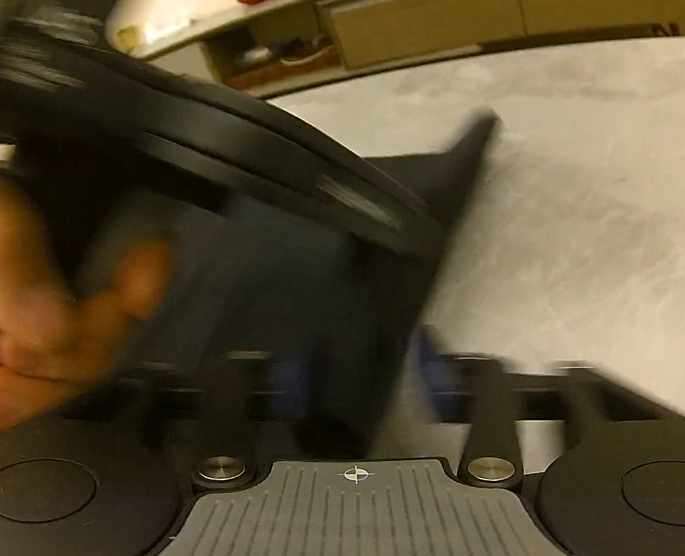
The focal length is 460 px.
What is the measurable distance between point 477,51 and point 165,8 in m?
1.435

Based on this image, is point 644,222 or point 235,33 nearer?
point 644,222

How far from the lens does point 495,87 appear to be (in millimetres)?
380

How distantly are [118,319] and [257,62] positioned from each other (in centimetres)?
172.4

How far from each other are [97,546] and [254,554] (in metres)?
0.020

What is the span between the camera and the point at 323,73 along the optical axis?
144.6cm

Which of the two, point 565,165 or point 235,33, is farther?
point 235,33

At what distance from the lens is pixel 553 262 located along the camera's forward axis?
22.5 centimetres

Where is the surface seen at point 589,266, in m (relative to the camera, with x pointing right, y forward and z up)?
(0.129, 0.214, 0.004)

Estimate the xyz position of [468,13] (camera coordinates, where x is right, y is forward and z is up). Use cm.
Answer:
(37.6, 116.3, 78.9)

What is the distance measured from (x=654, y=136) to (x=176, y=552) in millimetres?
356

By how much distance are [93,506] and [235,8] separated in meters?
1.983

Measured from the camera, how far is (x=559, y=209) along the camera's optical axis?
250 millimetres

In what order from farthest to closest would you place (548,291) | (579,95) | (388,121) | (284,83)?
1. (284,83)
2. (388,121)
3. (579,95)
4. (548,291)

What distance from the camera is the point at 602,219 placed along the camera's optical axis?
232 millimetres

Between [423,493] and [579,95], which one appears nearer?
[423,493]

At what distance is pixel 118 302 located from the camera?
0.380 feet

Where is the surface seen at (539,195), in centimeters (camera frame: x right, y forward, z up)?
(12.4, 26.4, 5.0)

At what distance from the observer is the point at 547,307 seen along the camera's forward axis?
0.684ft

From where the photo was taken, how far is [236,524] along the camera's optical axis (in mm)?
52

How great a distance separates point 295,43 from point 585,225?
1635 mm

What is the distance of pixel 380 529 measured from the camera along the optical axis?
0.051m

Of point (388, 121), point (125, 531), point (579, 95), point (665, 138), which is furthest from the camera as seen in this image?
point (388, 121)
